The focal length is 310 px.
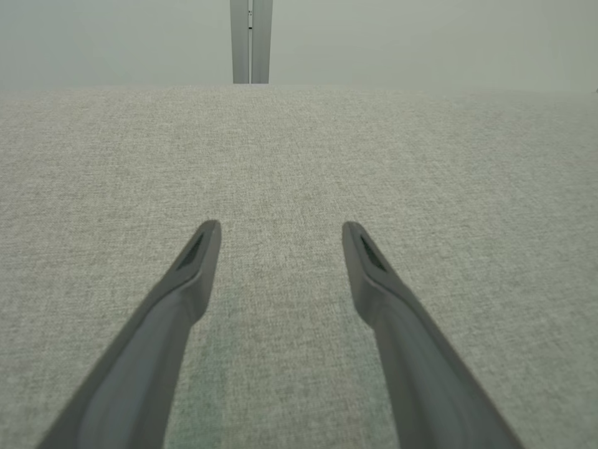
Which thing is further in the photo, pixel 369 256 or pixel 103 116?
pixel 103 116

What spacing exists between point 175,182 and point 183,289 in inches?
4.34

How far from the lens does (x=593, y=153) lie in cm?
25.7

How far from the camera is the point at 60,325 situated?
107mm

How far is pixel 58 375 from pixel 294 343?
8.4 centimetres

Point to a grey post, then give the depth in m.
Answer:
[250,40], 0.568 m

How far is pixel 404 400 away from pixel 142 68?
0.676 metres

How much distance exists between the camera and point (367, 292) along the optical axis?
85mm

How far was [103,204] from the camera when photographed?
0.494 ft

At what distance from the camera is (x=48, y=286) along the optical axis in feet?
0.382

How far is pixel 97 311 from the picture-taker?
0.370 feet

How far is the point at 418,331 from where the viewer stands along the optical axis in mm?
71

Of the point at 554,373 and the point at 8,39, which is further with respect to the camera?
the point at 8,39

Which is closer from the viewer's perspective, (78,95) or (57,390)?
(57,390)

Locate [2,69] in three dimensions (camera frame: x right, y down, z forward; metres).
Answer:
(-0.546, -0.286, 0.479)

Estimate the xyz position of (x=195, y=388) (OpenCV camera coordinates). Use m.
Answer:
(-0.035, 0.056, 0.101)

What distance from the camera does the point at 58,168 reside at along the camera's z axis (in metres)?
0.167

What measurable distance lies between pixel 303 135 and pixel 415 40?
1.951ft
